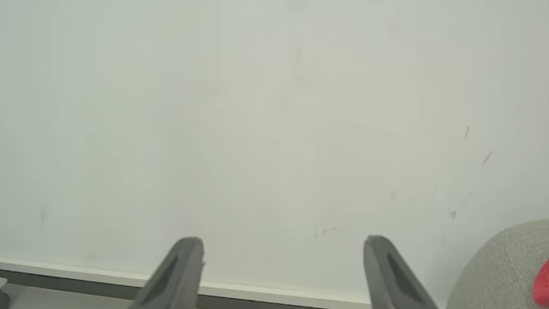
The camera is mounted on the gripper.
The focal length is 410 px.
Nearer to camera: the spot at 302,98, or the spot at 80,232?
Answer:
spot at 302,98
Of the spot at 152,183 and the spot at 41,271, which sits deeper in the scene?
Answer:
spot at 41,271
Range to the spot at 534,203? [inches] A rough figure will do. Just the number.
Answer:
22
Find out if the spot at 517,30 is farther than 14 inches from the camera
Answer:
Yes.
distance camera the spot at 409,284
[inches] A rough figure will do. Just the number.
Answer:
3
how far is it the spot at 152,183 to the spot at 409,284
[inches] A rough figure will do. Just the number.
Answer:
26
